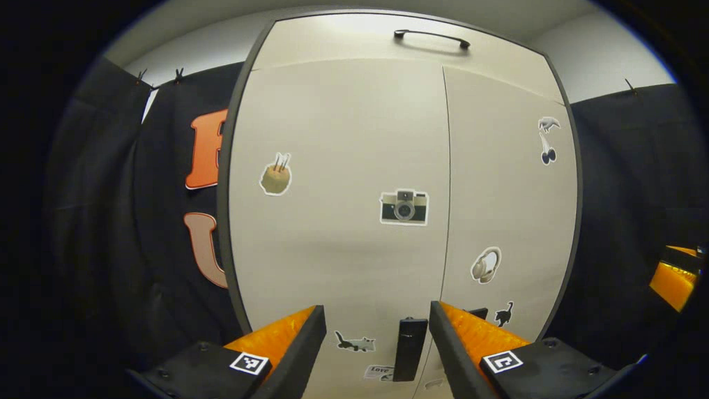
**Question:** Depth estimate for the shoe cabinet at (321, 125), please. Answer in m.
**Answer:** 0.241 m

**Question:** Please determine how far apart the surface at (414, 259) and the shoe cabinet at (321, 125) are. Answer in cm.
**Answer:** 20.3 cm

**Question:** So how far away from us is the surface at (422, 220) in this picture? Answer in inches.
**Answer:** 9.3 in

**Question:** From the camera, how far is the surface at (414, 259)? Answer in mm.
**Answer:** 238 mm

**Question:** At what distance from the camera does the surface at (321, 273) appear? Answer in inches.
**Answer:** 9.5 in

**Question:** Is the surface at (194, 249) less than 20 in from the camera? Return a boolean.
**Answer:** False

